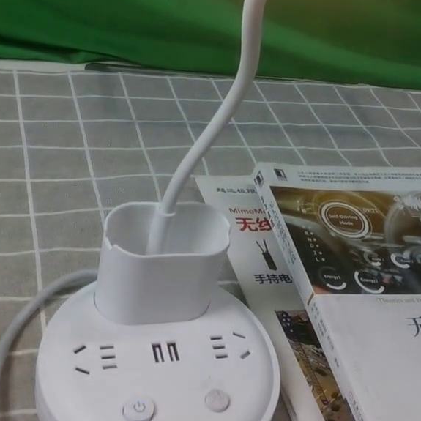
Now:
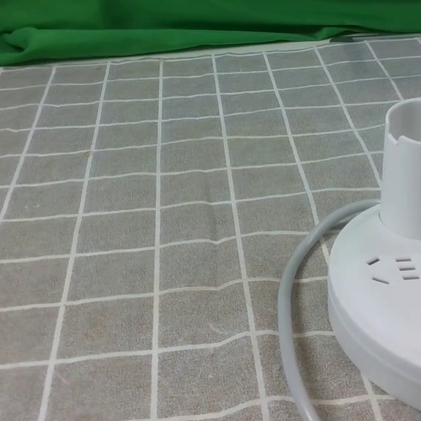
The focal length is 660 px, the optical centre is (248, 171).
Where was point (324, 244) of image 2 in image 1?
[43, 311]
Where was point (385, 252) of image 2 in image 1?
[92, 339]
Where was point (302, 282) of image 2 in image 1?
[15, 355]
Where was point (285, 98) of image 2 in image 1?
[29, 133]
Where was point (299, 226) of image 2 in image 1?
[21, 291]
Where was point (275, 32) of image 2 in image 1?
[29, 49]
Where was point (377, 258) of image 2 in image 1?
[83, 346]
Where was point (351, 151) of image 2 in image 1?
[86, 205]
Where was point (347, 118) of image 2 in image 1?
[88, 164]
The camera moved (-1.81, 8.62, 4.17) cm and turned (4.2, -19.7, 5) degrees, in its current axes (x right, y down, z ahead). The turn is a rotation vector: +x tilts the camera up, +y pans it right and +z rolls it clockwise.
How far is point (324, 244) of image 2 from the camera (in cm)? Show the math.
In image 1: (43, 311)
Lens distortion: small
With the camera's turn undone = (43, 311) rotated by (-4.2, 19.7, -5) degrees = (289, 363)
Disparity in y = 363 - 244 = 119 px
Pixels from centre = 363 - 171 = 192 px
Depth = (focal length * move down - pixels from centre * move ahead) / disparity = (660 * 8.62 - 192 * 4.17) / 119 = (5689.2 - 800.64) / 119 = 4888.56 / 119 = 41.1 cm
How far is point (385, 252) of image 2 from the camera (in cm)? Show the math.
In image 1: (92, 339)
Lens distortion: small
With the camera's turn undone = (92, 339) rotated by (-4.2, 19.7, -5) degrees = (338, 392)
Disparity in y = 392 - 252 = 140 px
Pixels from centre = 392 - 171 = 221 px
Depth = (focal length * move down - pixels from centre * move ahead) / disparity = (660 * 8.62 - 221 * 4.17) / 140 = (5689.2 - 921.57) / 140 = 4767.63 / 140 = 34.1 cm
